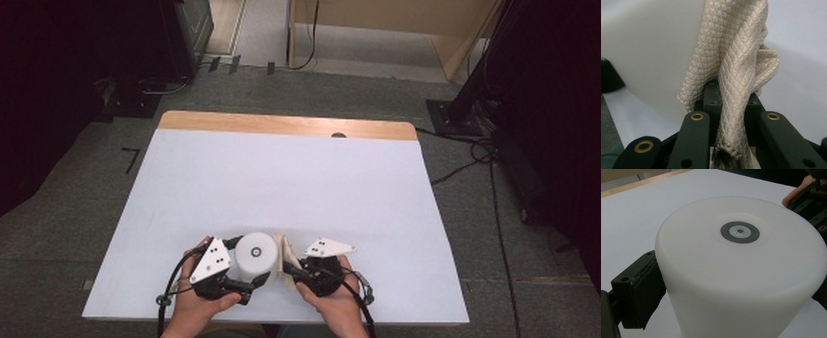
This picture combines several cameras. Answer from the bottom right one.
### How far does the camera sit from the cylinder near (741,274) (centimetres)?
5.3 centimetres or so.

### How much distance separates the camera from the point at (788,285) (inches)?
Roughly 2.0 inches from the viewpoint.

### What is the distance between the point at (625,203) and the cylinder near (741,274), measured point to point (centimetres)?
About 38.8 centimetres.

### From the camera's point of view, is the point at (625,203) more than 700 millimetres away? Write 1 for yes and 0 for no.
0

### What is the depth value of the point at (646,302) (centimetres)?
7.6 centimetres or so.

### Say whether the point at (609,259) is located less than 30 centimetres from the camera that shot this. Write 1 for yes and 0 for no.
1

